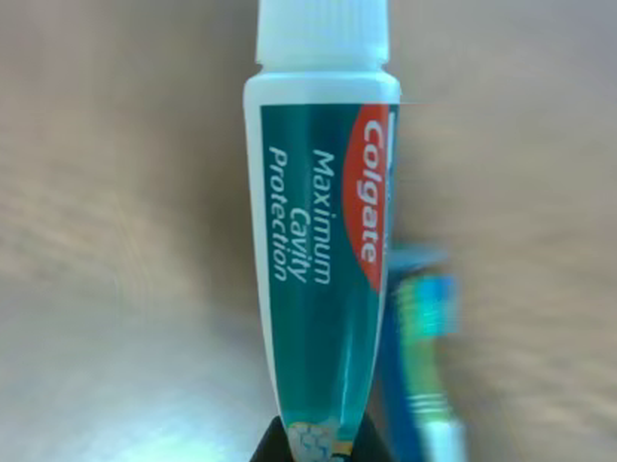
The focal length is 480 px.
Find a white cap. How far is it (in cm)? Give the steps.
Location: (312, 30)
Endpoints: (259, 32), (387, 32)
Apparent size = 387 - 259 = 128 px
Actual size ≈ 1.8 cm
Distance from the camera = focal length * actual size / apparent size = 480 * 1.8 / 128 = 6.8 cm
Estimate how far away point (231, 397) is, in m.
0.229
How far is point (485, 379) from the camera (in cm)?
25.0
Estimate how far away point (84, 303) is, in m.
0.225
